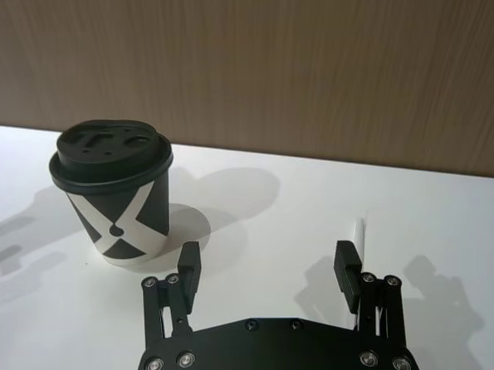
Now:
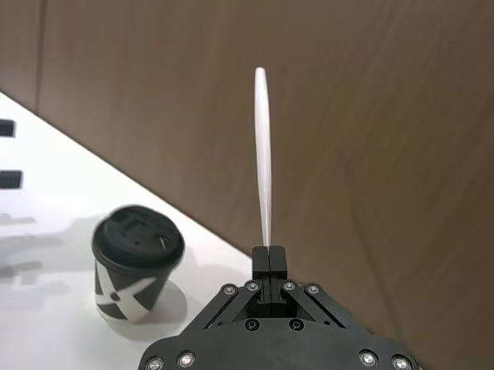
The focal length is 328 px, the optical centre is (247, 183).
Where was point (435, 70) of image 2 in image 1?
out of view
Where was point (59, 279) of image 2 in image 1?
[47, 252]
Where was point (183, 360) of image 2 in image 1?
on the gripper
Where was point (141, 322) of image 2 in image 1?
[163, 251]
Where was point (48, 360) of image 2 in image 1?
[74, 331]
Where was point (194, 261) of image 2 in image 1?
[191, 176]
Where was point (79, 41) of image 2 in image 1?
out of view
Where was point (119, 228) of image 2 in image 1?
[78, 148]
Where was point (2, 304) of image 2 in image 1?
out of view
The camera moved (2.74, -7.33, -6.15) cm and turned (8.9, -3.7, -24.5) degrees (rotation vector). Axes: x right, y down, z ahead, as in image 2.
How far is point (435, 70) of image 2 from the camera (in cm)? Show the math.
Same point in image 1: out of view, so can't triangulate
Depth by eye: about 32.6 cm
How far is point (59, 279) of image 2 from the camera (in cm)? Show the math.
Same point in image 1: (47, 252)
Lens distortion: small
Corrected for the turn = (47, 252) rotated by (-8.9, 3.7, 24.5) degrees = (49, 217)
Shift in y = 217 - 279 = -62 px
Pixels from centre = 217 - 183 = 34 px
Depth = (focal length * move down - pixels from centre * move ahead) / shift = (328 * (-7.33) - 34 * (-6.15)) / (-62) = (-2404.24 - (-209.1)) / (-62) = -2195.14 / (-62) = 35.4 cm
